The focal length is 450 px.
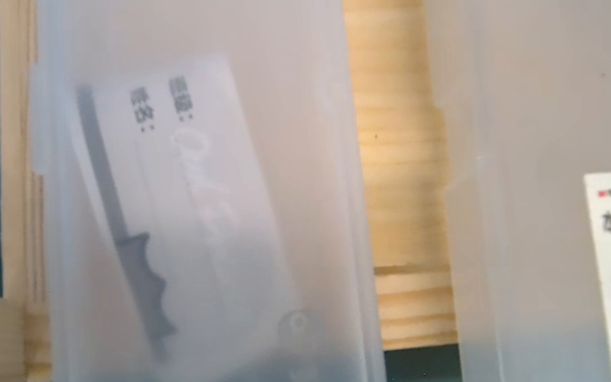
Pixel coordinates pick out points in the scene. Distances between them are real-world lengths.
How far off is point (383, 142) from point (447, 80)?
0.073ft

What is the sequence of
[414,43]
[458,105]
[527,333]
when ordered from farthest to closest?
[414,43] → [458,105] → [527,333]

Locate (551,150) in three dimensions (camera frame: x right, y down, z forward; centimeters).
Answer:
(5.7, -0.8, 11.5)

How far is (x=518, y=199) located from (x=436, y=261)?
26mm

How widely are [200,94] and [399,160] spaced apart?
0.195 ft

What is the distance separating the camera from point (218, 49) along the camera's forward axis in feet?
0.38

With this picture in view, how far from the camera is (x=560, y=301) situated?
10.4 centimetres

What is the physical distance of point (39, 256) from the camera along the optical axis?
0.356ft

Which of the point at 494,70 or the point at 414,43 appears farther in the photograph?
the point at 414,43

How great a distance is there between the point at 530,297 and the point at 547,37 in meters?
0.06

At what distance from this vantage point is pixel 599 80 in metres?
0.12

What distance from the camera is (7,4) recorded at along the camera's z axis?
12.7 cm

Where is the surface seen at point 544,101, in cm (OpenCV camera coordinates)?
(5.7, -1.9, 12.0)

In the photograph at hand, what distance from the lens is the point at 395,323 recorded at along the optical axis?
117 millimetres

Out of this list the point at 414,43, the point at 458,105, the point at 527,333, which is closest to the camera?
the point at 527,333

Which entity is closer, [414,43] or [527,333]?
[527,333]

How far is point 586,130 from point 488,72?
2.6 cm

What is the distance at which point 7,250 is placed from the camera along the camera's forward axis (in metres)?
0.11

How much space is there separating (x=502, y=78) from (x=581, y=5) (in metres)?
0.03

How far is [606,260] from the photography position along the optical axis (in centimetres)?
10.8

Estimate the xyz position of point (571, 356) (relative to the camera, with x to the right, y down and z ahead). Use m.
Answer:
(0.056, 0.034, 0.101)

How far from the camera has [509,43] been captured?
0.406ft

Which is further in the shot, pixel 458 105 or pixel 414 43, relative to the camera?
pixel 414 43
